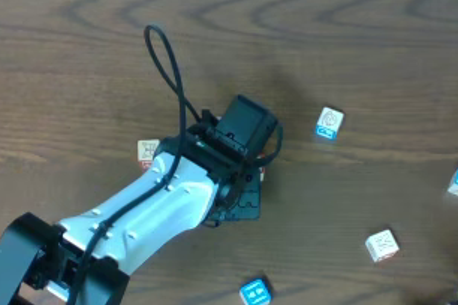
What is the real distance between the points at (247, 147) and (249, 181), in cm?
10.7
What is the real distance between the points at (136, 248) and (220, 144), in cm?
21.6
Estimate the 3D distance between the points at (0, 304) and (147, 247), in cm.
12.5
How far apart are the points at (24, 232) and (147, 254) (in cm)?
12.0
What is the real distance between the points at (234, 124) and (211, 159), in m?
0.076
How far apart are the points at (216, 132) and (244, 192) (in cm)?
13.4
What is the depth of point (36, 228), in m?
0.487
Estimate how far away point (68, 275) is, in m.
0.503
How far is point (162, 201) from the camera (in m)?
0.573
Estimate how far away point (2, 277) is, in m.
0.479
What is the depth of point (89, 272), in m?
0.471
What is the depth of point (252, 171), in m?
0.832
